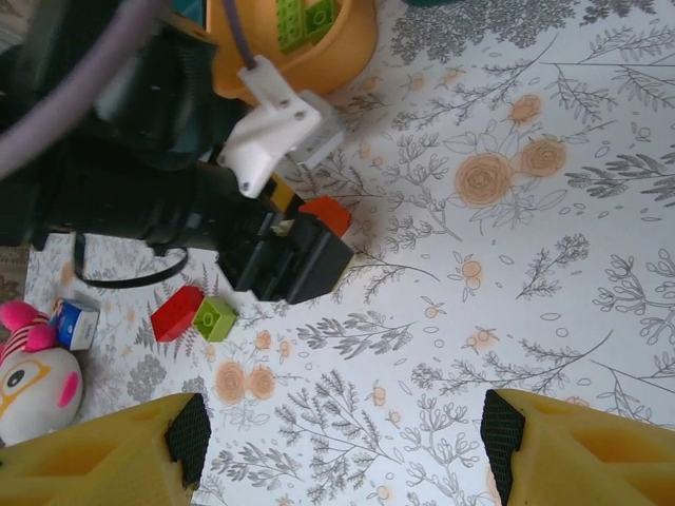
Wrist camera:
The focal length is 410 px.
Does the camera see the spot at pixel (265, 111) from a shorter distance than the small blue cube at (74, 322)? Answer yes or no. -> Yes
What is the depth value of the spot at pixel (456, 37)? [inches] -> About 13 in
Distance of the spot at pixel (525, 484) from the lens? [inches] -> About 3 in
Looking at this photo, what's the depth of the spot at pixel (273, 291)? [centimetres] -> About 28 cm
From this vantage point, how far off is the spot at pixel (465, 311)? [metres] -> About 0.29 m
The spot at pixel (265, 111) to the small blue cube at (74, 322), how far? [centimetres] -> About 44 cm
